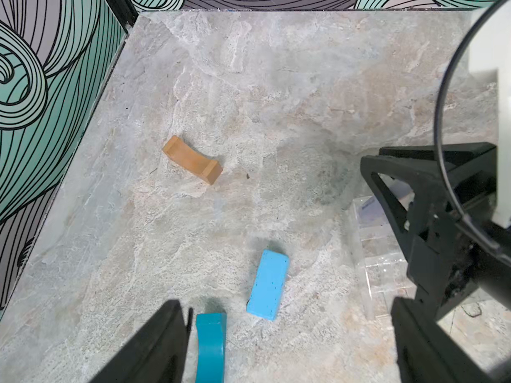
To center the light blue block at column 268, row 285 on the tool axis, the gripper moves 0.8 inches left and 5.6 inches down.
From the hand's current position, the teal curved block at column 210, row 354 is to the left.
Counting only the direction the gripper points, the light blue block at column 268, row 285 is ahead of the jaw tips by 5.0 inches.
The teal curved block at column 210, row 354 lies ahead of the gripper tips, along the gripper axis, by 3.7 inches.
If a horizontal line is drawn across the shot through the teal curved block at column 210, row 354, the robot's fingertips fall above it.
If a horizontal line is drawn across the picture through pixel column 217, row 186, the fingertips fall below it.
